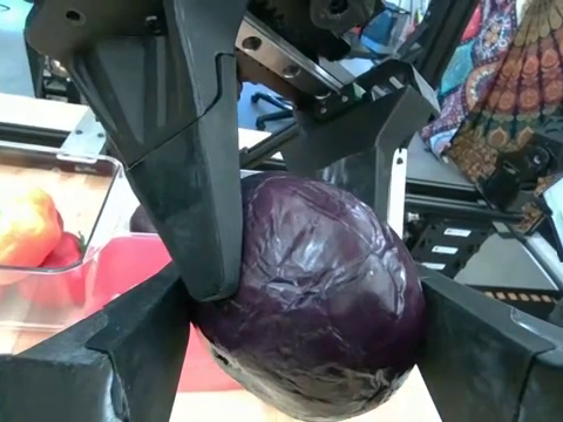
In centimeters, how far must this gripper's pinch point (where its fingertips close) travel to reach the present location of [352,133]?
6.9

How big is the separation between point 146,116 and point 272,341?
0.194ft

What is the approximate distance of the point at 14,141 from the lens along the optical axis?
50.5cm

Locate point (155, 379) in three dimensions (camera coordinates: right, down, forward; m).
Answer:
(-0.026, 0.034, 0.075)

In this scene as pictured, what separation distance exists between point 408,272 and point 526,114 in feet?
8.521

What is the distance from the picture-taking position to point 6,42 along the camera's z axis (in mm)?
2571

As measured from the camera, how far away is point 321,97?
15.4 cm

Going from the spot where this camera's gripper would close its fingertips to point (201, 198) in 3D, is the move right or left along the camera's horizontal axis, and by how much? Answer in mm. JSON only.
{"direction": "left", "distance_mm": 21}

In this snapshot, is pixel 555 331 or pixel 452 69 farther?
pixel 452 69

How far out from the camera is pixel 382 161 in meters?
0.141

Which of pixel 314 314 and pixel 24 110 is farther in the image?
pixel 24 110

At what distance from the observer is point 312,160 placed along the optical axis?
0.158 meters

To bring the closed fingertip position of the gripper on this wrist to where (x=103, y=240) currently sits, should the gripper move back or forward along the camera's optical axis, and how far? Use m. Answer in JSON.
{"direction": "forward", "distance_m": 0.192}

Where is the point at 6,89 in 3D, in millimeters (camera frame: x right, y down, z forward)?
(-1627, -719, 2147)

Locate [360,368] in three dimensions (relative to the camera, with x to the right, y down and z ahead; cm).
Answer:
(1.6, 3.1, 7.6)

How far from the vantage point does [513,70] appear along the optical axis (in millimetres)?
2293

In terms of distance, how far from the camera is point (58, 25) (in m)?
0.086

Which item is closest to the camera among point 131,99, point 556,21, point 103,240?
point 131,99

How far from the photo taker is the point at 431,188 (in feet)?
2.126

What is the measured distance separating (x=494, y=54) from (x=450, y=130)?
0.528m

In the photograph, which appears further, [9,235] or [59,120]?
[59,120]

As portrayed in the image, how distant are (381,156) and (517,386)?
0.301 feet

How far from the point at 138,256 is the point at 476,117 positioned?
8.759 feet

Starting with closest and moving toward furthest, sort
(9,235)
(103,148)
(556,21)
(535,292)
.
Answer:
(9,235) → (103,148) → (535,292) → (556,21)

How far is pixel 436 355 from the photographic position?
8.6 centimetres

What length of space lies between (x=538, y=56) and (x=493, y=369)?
2649 mm

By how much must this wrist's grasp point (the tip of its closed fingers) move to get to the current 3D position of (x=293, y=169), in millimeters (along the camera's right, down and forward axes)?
(1, -38, 53)
